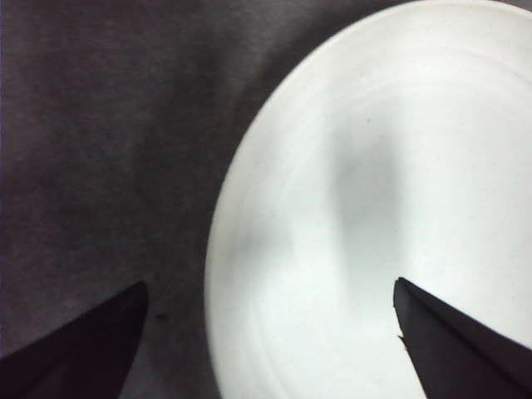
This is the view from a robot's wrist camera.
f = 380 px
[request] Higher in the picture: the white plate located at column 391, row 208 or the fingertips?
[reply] The white plate located at column 391, row 208
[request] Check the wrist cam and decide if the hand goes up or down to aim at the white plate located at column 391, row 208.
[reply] Up
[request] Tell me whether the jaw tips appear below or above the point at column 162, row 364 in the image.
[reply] Above
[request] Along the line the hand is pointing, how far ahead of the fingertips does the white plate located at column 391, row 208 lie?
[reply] 3.8 centimeters
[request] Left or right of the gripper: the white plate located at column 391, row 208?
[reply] Right
